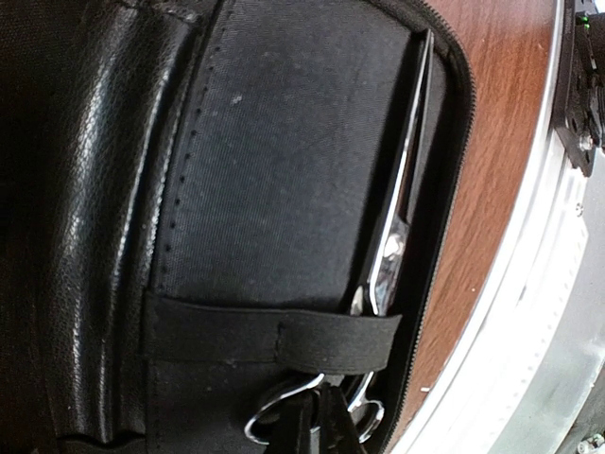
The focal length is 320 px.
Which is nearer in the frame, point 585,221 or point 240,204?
point 240,204

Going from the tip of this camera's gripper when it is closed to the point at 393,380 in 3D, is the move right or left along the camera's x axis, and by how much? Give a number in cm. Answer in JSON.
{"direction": "right", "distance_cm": 2.8}

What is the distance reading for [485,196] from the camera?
0.126 meters

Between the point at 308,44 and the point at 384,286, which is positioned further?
the point at 384,286

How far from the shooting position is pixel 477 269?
0.434 feet

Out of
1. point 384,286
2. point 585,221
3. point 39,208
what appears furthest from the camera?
point 585,221

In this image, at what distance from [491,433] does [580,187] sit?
196 millimetres

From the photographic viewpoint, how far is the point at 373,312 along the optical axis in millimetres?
95

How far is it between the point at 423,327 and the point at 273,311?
73mm

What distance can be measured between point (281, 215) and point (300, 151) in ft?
0.055

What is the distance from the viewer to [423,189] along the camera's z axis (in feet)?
0.327

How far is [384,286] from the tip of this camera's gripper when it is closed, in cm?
4.4

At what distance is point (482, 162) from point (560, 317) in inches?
6.74

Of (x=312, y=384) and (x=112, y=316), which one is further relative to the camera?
(x=312, y=384)

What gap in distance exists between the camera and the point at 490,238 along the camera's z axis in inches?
5.23

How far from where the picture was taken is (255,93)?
7.1cm

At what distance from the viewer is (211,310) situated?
74 mm

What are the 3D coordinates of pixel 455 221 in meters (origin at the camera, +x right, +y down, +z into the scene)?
(0.058, -0.006, 0.119)

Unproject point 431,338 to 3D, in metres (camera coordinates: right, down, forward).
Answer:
(0.053, 0.044, 0.127)

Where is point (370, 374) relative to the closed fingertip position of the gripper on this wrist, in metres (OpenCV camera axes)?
(0.019, -0.007, 0.005)

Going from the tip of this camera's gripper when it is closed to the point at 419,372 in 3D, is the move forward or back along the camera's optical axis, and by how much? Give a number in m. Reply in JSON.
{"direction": "forward", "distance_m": 0.036}

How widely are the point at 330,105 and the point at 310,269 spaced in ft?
0.147

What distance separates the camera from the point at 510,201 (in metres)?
0.136

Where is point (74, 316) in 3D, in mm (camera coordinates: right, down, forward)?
(-55, 19, 58)

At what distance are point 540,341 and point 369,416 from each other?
16.7cm

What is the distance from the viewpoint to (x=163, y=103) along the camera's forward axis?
61 millimetres

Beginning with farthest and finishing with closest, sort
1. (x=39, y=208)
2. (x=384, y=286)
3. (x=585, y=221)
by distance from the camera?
(x=585, y=221) > (x=384, y=286) > (x=39, y=208)
